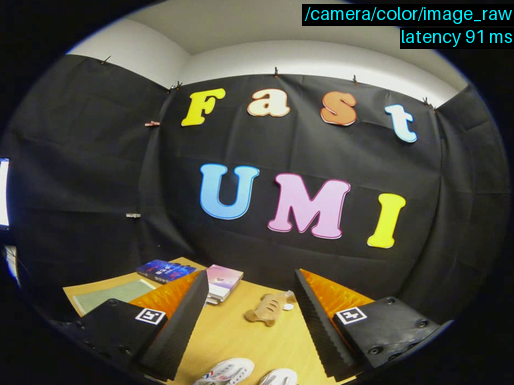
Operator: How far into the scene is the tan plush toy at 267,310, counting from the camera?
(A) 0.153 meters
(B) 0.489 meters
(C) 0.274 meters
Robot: B
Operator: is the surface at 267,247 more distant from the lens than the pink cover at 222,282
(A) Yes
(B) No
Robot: A
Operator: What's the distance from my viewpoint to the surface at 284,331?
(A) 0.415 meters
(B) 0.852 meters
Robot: A
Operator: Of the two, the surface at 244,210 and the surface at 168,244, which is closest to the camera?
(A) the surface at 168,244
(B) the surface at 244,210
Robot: B
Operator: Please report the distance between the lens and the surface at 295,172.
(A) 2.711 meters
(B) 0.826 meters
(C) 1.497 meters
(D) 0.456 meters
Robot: B
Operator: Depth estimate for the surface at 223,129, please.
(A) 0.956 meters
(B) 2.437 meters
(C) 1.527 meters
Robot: A
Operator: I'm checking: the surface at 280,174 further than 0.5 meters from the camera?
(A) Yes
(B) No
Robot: A
